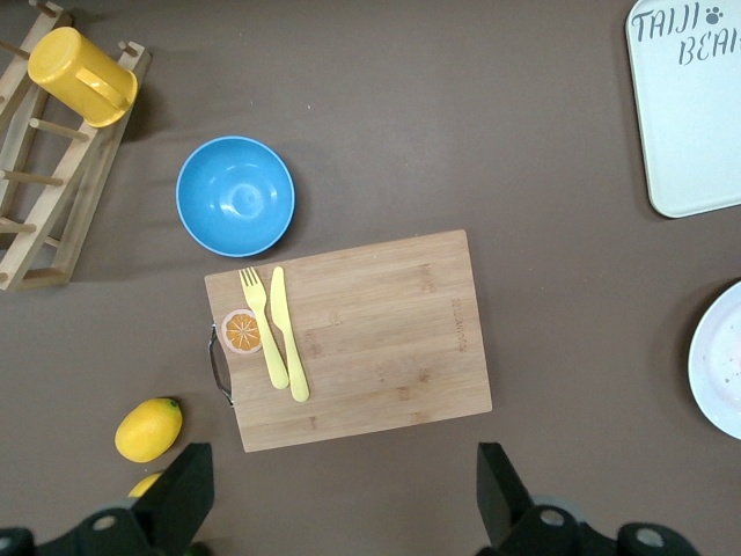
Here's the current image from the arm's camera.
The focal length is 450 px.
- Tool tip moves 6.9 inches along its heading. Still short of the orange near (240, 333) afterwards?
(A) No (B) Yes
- (B)
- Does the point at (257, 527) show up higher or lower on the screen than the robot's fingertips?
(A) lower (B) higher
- (A)
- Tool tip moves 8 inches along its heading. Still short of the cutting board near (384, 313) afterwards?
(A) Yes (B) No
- (A)
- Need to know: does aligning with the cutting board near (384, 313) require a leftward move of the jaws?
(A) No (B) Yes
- (A)
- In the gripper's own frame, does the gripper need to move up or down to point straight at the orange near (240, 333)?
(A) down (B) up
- (A)
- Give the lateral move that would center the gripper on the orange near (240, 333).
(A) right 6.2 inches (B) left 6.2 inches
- (B)
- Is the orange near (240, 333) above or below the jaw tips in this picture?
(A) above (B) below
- (A)
